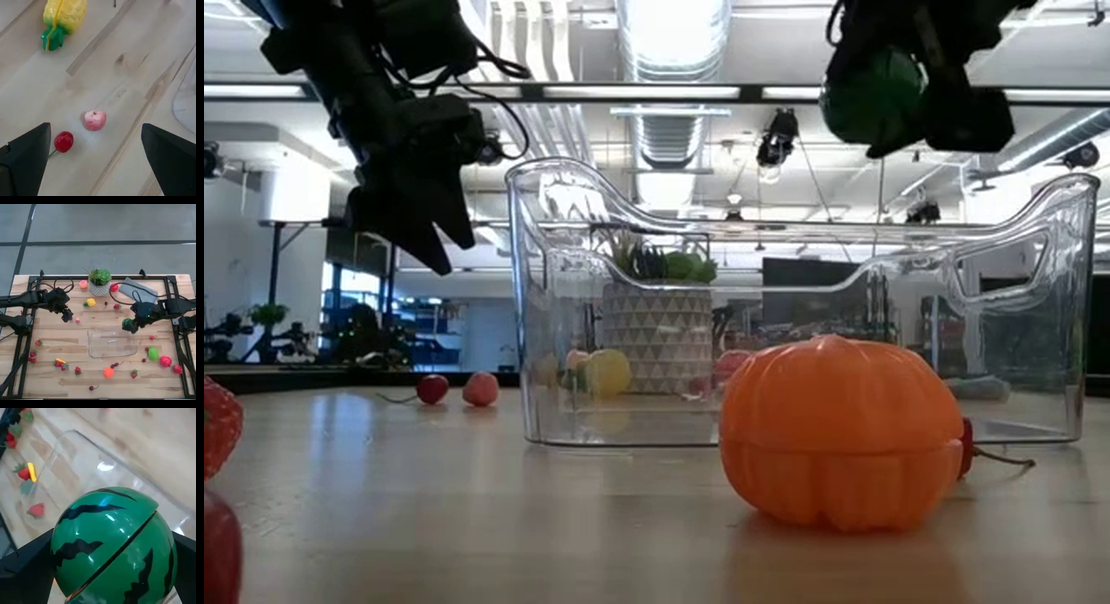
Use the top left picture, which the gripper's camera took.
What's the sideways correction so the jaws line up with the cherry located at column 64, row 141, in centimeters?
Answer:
3.0 cm left
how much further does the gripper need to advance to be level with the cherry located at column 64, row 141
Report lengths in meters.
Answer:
approximately 0.078 m
